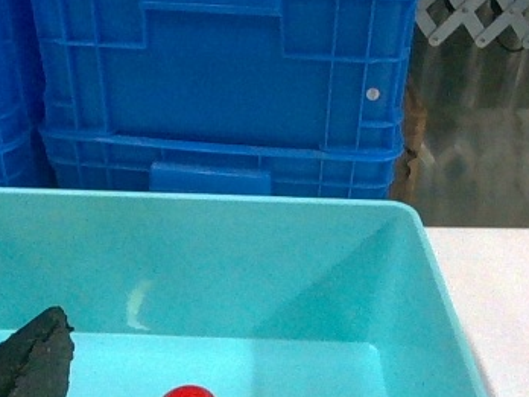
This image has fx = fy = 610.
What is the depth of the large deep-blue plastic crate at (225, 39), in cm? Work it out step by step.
Real span ≈ 29.6 cm
Endpoints: (43, 50), (412, 28)
Span in pixels = √((412 − 43)² + (50 − 28)²) = 370 px
Distance = focal length × real span / span in pixels = 610 × 29.6 / 370 = 48.8 cm
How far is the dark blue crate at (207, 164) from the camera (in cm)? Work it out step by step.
Real span ≈ 30.1 cm
Endpoints: (49, 158), (393, 172)
Span in pixels = √((393 − 49)² + (172 − 158)²) = 344 px
Distance = focal length × real span / span in pixels = 610 × 30.1 / 344 = 53.4 cm
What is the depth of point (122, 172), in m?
0.54
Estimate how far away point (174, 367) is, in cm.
36.6
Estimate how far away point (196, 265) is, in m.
0.36
